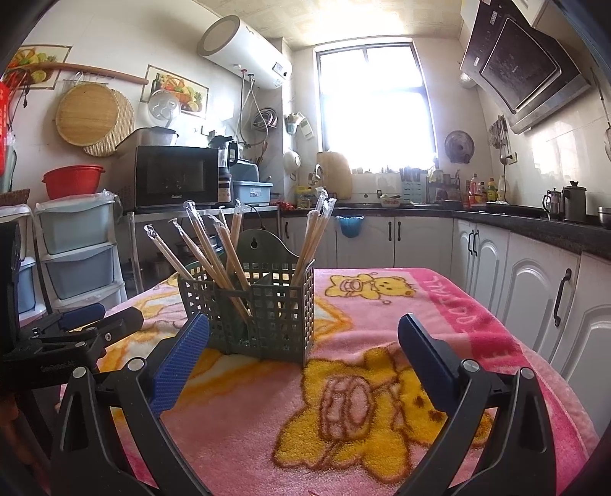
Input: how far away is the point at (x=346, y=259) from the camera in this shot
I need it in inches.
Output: 63.9in.
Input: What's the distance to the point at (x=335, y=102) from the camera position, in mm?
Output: It's 2073mm away.
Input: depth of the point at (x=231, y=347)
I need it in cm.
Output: The depth is 28.7cm.
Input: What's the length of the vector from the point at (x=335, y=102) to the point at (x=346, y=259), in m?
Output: Around 1.674m.
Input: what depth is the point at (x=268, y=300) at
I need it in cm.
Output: 25.9cm or so.
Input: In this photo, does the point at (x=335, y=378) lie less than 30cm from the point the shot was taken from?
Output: Yes.
